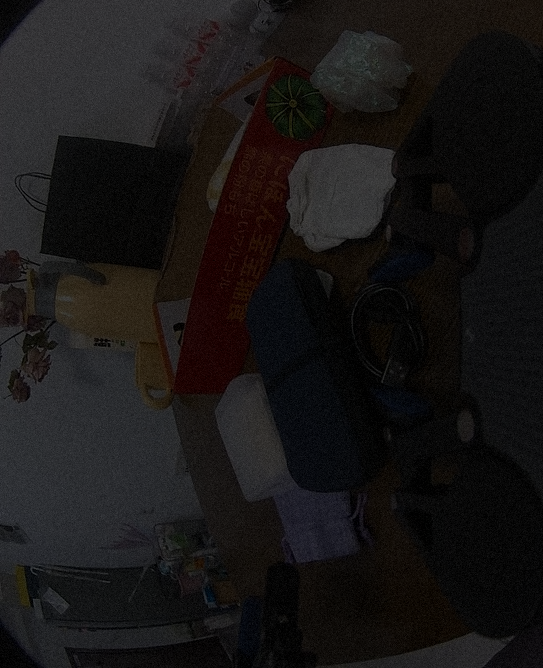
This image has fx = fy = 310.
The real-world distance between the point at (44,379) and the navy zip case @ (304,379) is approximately 95.8 cm.
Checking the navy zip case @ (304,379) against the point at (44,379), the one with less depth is the navy zip case @ (304,379).
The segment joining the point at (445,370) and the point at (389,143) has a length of 15.0 cm.
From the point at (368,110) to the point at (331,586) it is 34.8 cm.
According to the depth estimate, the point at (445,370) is 13.8 cm from the camera.
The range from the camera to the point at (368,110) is 16.6 cm.
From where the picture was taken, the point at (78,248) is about 49.4 cm away.
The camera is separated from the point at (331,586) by 18.2 cm.
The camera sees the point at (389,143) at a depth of 17.4 cm.
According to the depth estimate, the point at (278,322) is 18.3 cm from the camera.
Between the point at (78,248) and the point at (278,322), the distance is 56.4 cm.
